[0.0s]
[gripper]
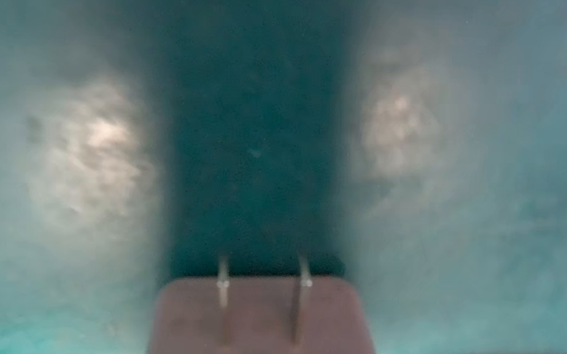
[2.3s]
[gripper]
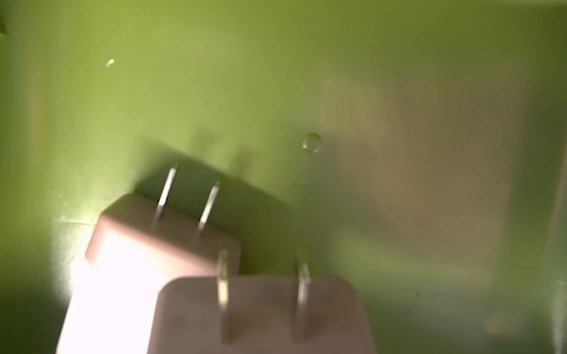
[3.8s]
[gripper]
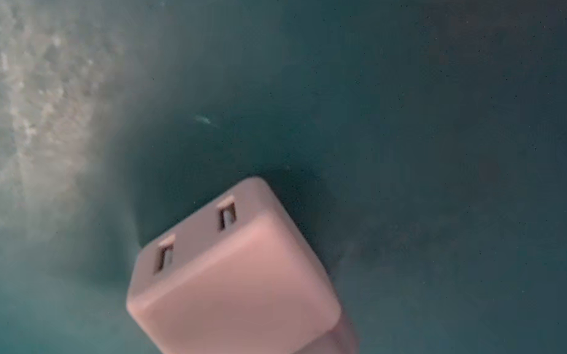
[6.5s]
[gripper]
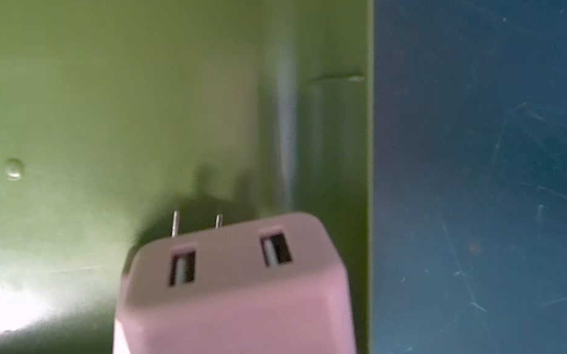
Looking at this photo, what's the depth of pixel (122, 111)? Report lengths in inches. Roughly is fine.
5 in
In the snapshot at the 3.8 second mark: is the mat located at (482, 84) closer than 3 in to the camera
No
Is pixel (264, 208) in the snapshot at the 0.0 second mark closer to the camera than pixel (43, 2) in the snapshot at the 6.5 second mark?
Yes
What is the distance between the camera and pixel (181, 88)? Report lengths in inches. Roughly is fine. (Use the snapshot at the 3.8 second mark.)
4 in
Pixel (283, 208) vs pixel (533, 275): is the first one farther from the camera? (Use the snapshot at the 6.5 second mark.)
No
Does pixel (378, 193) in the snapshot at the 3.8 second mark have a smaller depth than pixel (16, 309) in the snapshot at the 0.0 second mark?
No
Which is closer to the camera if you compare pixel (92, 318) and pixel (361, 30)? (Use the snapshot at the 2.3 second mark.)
Pixel (92, 318)
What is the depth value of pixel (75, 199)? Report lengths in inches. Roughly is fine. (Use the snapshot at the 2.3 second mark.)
5 in
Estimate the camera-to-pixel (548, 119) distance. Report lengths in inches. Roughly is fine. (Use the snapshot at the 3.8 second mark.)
5 in
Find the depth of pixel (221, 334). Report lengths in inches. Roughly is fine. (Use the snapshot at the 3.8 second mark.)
4 in
